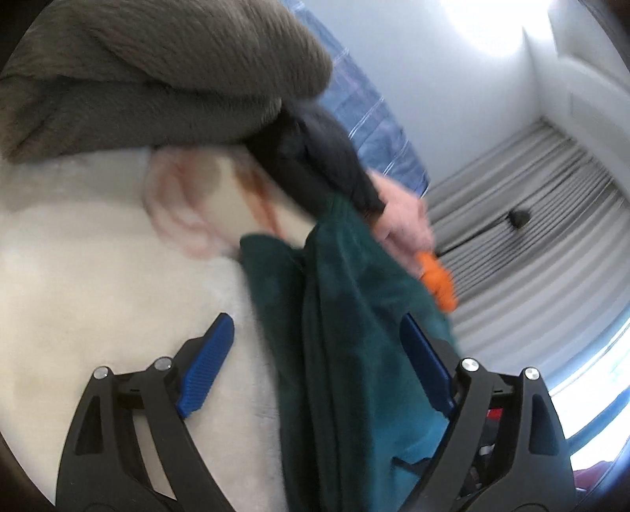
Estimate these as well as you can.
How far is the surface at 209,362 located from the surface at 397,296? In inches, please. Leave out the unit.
4.3
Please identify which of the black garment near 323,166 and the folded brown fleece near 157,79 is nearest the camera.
folded brown fleece
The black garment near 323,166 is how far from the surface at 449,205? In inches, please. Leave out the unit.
65.1
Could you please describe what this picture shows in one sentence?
A gripper with blue pads is positioned near a pile of soft fabric items in various colours, with a pale ridged surface in the background.
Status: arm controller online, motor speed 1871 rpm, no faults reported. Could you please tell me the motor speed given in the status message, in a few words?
It is 1871 rpm.
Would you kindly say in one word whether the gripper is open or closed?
Open
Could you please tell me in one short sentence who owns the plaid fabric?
I'm afraid the photo can't show who owns it.
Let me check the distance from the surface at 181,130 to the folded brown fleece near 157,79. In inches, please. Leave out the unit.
2.1
